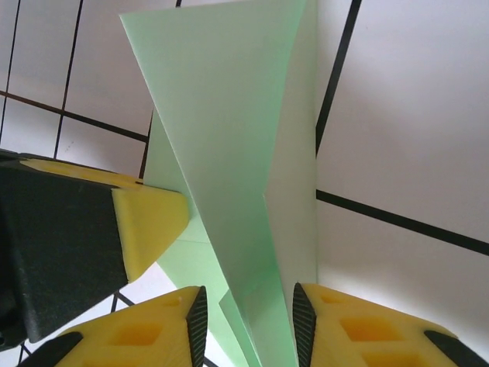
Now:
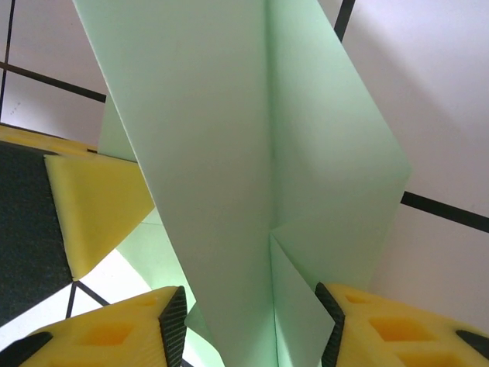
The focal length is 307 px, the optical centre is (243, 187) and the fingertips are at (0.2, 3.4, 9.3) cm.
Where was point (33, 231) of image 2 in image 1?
[102, 244]
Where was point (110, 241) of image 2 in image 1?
[154, 255]
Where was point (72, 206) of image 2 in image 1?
[129, 226]
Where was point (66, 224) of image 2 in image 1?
[125, 239]
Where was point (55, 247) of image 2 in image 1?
[116, 256]
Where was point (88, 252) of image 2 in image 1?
[140, 261]
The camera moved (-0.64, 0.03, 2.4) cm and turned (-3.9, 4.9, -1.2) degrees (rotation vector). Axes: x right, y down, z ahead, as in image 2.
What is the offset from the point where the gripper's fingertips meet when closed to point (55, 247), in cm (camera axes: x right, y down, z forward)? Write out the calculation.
In image 1: (116, 256)
Lens distortion: too large to triangulate
Depth ~ 8.0 cm
Right of the camera = (x - centre x) * depth / focal length = (55 - 243) * 8.0 / 307 = -4.9 cm
Down from the camera = (y - centre y) * depth / focal length = (247 - 187) * 8.0 / 307 = 1.6 cm
Offset = (right, down, depth) - fingertips = (-4.9, 1.6, 8.0) - (0.2, 3.4, 9.3) = (-5.1, -1.8, -1.3) cm
If I closed now, would that point be between the fingertips? no
